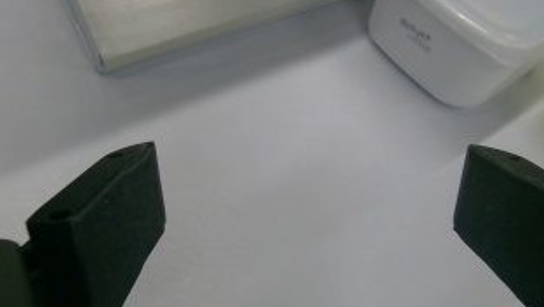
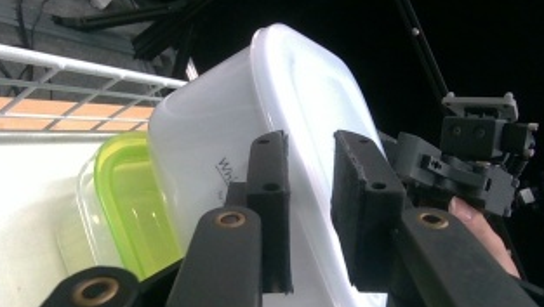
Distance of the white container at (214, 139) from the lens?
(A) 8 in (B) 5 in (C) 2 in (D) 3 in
(B) 5 in
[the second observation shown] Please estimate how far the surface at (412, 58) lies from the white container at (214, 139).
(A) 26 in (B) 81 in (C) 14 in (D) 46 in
(D) 46 in
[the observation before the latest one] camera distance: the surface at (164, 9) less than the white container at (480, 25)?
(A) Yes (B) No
(B) No
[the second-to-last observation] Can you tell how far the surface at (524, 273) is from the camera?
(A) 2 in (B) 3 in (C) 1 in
(B) 3 in
